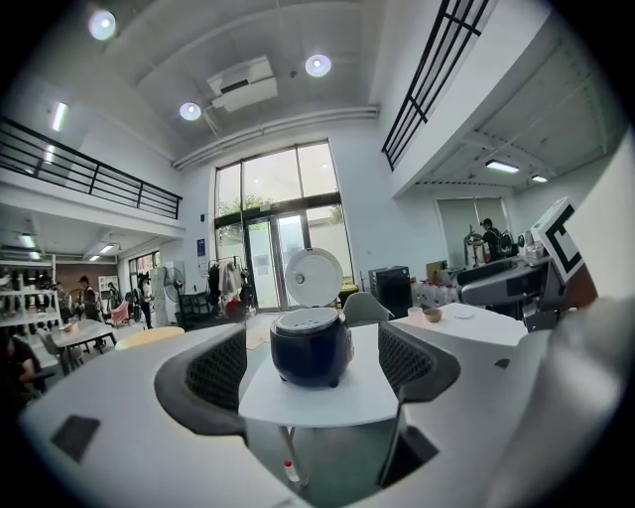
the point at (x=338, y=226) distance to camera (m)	3.97
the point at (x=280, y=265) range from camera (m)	4.07
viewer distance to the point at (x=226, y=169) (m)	4.55
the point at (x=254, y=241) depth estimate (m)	4.21
